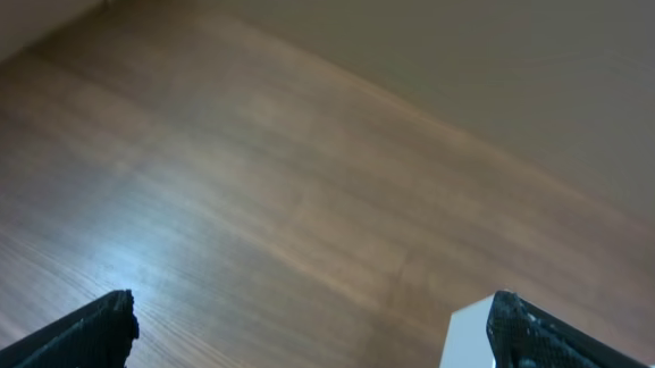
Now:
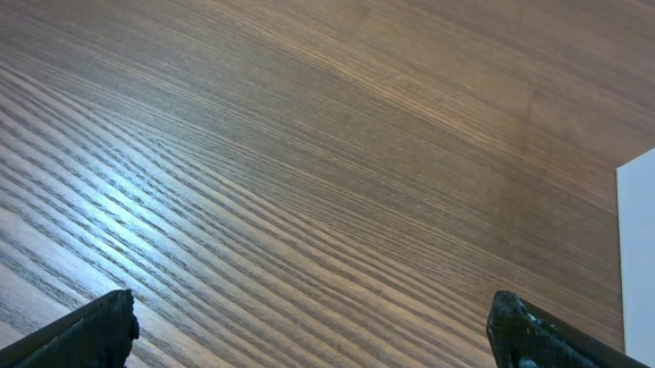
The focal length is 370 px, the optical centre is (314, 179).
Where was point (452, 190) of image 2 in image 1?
[334, 339]
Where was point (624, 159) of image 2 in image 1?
[459, 306]
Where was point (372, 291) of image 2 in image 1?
out of view
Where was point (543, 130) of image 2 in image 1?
[407, 287]
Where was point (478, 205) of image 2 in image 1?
[350, 349]
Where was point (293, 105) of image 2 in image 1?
[242, 282]
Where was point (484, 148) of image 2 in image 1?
[362, 305]
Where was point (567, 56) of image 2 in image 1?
[440, 221]
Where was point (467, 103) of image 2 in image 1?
[357, 271]
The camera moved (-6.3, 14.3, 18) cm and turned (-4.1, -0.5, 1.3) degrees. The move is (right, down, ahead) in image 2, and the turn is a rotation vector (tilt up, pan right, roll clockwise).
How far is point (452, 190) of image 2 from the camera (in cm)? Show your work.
In image 1: (334, 339)
Lens distortion: small
Without the rotation = (334, 339) rotated by (4.1, 0.5, -1.3) degrees = (340, 308)
Parallax in y = 308 - 190 = 118 px
Pixels from centre = 308 - 179 = 129 px
Depth = (focal length · move down - pixels from centre · move ahead) / parallax = (370 · 14.3 - 129 · 18) / 118 = (5291 - 2322) / 118 = 2969 / 118 = 25.2 cm
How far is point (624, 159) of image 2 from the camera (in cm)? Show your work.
In image 1: (459, 306)
Lens distortion: small
Without the rotation = (459, 306) rotated by (4.1, 0.5, -1.3) degrees = (462, 274)
Parallax in x = 462 - 624 = -162 px
Pixels from centre = 462 - 314 = 148 px
Depth = (focal length · move right - pixels from centre · move ahead) / parallax = (370 · (-6.3) - 148 · 18) / (-162) = (-2331 - 2664) / (-162) = -4995 / (-162) = 30.8 cm
